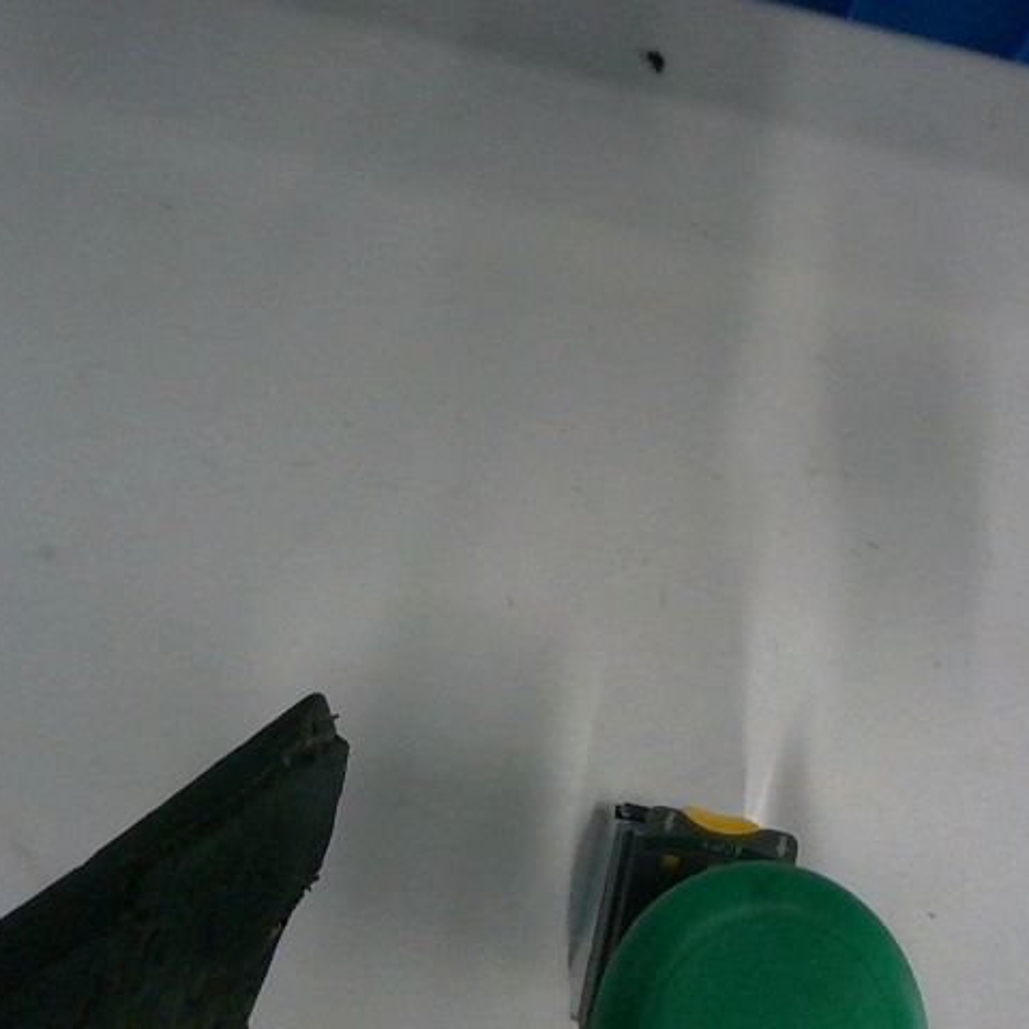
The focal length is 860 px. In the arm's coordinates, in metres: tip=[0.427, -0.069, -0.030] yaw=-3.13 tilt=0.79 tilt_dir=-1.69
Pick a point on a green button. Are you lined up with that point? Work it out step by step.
Green button: at (759, 952)
Where the gripper would land if lowered vertically: (622, 738)
Gap right in the picture: about 0.004 m
Gap up in the picture: about -0.023 m
Picture right, in the arm's axes = (cos(yaw), sin(yaw)) = (cos(-3.13), sin(-3.13)) = (-1.000, -0.012)
Picture up, in the arm's axes = (-sin(yaw), cos(yaw)) = (0.012, -1.000)
Move = gap right * picture right + gap up * picture up = 0.004 * (-1.000, -0.012) + (-0.023) * (0.012, -1.000) = (-0.004, 0.023) m
New position = tip + move = (0.427, -0.069) + (-0.004, 0.023) = (0.423, -0.046) m
Distance to move = sqrt((-0.004)^2 + 0.023^2) = 0.023 m
Lined up (within 0.02 m)? 0.023 >= 0.02, so no
